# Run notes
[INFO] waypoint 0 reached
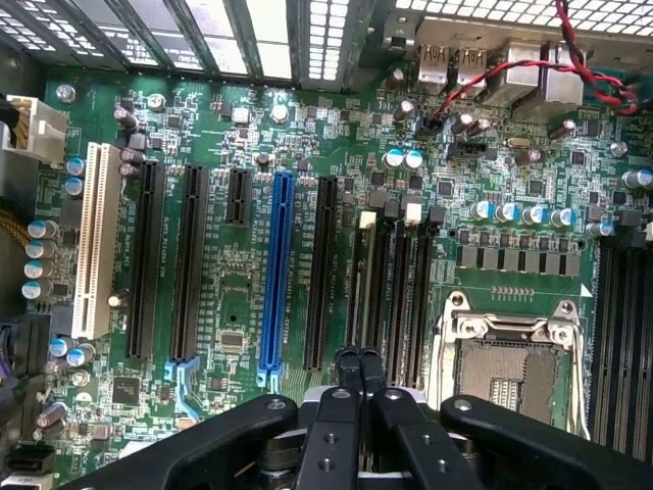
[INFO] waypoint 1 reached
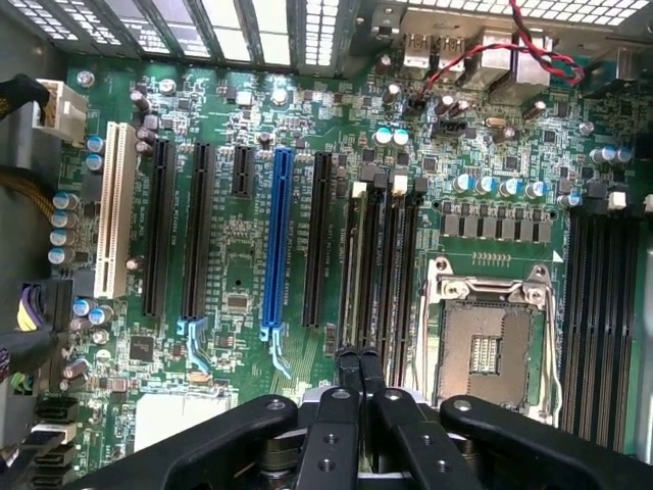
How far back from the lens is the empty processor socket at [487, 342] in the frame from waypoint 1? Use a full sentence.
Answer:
The empty processor socket at [487, 342] in the frame from waypoint 1 is at a depth of 21.9 cm.
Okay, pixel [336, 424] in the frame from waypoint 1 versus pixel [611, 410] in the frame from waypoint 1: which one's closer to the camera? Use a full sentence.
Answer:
Pixel [336, 424] in the frame from waypoint 1 and pixel [611, 410] in the frame from waypoint 1 differ in depth, and the closer of them is pixel [336, 424] in the frame from waypoint 1.
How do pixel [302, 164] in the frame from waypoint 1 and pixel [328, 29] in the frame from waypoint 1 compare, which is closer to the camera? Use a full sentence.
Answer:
Depth-wise, of pixel [302, 164] in the frame from waypoint 1 and pixel [328, 29] in the frame from waypoint 1, the nearer is pixel [328, 29] in the frame from waypoint 1.
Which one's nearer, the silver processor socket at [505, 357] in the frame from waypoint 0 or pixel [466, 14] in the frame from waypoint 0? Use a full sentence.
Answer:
The silver processor socket at [505, 357] in the frame from waypoint 0 and pixel [466, 14] in the frame from waypoint 0 differ in depth, and the closer of them is pixel [466, 14] in the frame from waypoint 0.
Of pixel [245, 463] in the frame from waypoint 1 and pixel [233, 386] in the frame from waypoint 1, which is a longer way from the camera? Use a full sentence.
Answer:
Seen from the camera, of pixel [245, 463] in the frame from waypoint 1 and pixel [233, 386] in the frame from waypoint 1 the further one is pixel [233, 386] in the frame from waypoint 1.
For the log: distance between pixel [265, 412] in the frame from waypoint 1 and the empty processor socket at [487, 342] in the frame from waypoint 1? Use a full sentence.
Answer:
From pixel [265, 412] in the frame from waypoint 1 to the empty processor socket at [487, 342] in the frame from waypoint 1 it is 15.9 cm.
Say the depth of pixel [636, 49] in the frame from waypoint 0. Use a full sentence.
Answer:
The distance between the lens and pixel [636, 49] in the frame from waypoint 0 is 17.2 cm.
